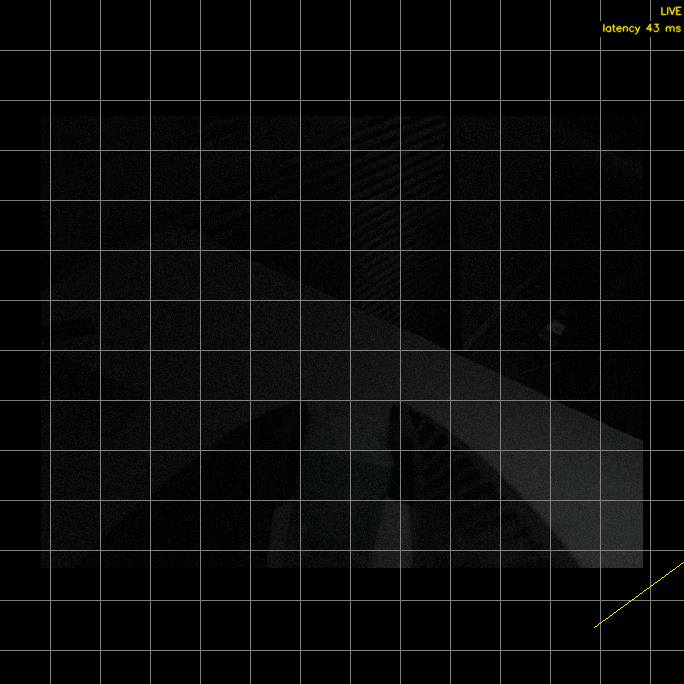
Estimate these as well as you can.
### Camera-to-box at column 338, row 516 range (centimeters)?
It's roughly 13.0 centimetres from the lens.

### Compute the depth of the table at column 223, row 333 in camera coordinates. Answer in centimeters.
Approximately 60.6 centimetres.

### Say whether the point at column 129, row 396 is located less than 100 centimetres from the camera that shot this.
Yes.

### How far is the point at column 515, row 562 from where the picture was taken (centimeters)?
That's 8.8 centimetres.

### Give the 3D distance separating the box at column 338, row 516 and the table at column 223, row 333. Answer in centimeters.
Roughly 49.1 centimetres.

